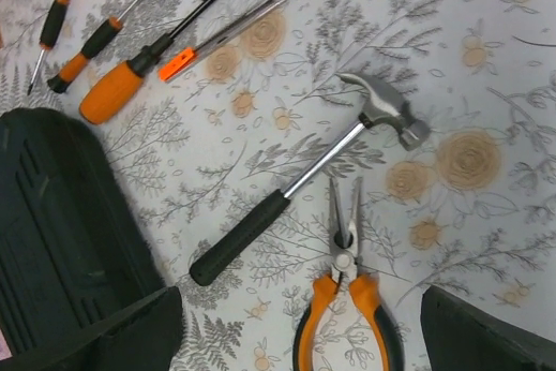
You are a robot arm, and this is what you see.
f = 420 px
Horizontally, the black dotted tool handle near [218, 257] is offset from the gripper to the left.
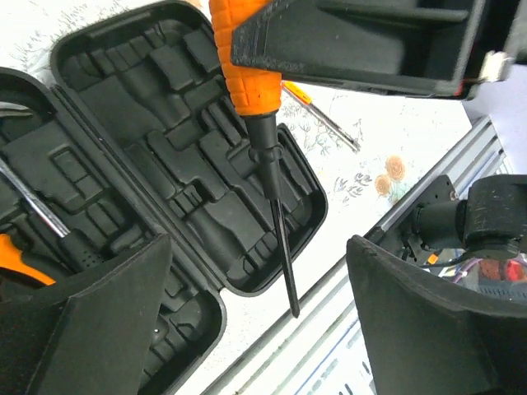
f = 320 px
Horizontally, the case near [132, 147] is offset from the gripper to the left.
